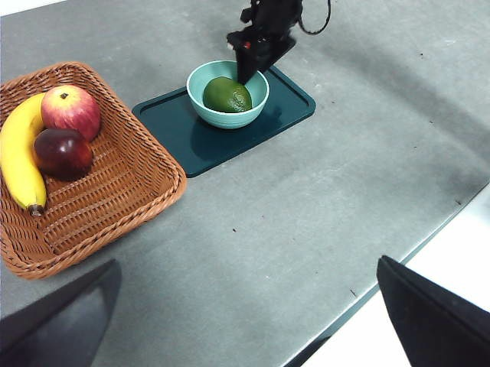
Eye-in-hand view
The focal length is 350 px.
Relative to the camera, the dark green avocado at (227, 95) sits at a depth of 0.502 metres.
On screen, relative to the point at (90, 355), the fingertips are higher.
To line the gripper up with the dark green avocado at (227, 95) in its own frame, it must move 0.015 metres up.
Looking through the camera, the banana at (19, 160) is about 0.411 metres away.
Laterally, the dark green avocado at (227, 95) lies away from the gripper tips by 0.035 metres left.
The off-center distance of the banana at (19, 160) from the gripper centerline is 0.273 metres left.
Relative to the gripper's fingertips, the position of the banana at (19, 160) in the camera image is higher.
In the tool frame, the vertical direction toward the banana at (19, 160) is down.
